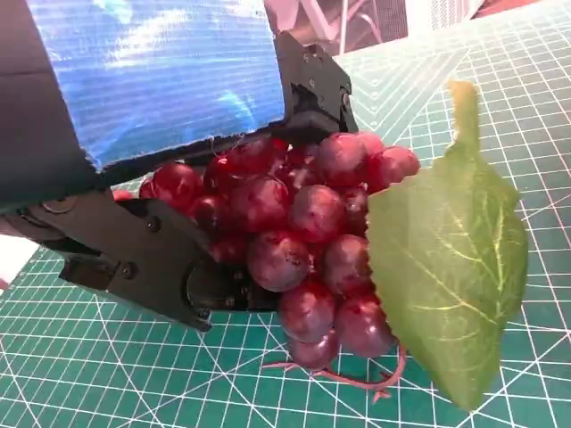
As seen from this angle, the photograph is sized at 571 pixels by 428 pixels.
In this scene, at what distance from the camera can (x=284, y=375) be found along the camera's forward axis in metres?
0.12

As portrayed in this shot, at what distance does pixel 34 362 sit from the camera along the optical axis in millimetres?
162

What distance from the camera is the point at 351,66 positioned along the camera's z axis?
11.04 inches

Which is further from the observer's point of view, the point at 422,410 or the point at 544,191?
the point at 544,191

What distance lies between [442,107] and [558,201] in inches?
3.50

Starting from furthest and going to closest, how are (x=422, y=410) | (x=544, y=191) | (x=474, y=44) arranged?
1. (x=474, y=44)
2. (x=544, y=191)
3. (x=422, y=410)

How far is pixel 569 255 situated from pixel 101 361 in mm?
184

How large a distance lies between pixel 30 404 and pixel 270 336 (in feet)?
0.35

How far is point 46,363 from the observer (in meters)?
0.16

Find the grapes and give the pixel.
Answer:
(294, 234)

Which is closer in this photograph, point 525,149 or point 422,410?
point 422,410

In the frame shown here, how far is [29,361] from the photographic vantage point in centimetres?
16.4

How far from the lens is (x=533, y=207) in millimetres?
133

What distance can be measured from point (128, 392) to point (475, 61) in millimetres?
262

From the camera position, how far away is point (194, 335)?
143 millimetres

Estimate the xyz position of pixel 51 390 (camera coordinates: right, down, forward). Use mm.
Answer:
(-99, 74, 147)

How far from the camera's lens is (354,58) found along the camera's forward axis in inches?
11.40

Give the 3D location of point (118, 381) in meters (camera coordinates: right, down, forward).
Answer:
(-0.067, 0.066, 0.139)
